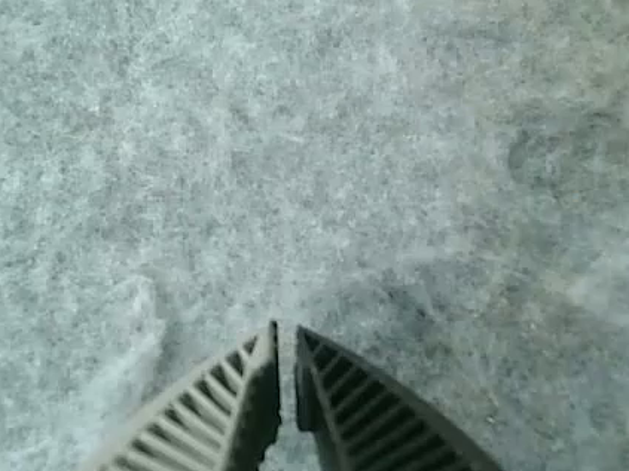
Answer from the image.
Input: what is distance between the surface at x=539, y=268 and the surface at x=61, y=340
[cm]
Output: 11.1
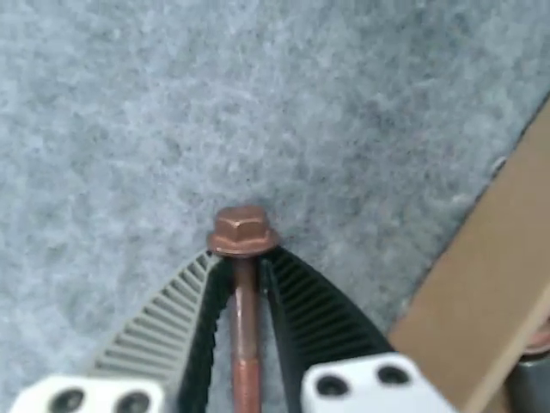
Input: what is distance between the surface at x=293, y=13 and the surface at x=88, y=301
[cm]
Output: 9.4
